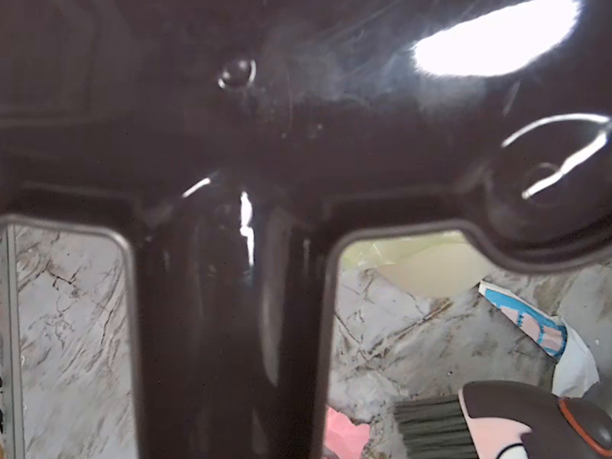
### closest to cam between pixel (513, 362) and pixel (382, 32)?
Pixel (382, 32) is closest.

### closest to cam between pixel (242, 49) and pixel (582, 317)?
Pixel (242, 49) is closest.

### closest to cam between pixel (570, 18) and pixel (525, 337)?
Pixel (570, 18) is closest.

### the depth at pixel (610, 285)?
Roughly 42.7 cm.

### distance pixel (382, 32) and pixel (513, 362)
Approximately 39.4 cm.

### Q: distance between pixel (582, 317) and pixel (610, 285)?
Approximately 3.1 cm.

